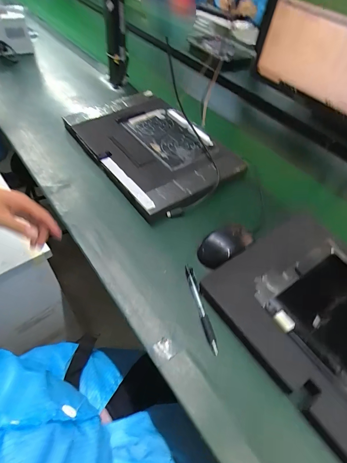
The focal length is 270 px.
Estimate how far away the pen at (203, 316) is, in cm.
41.8
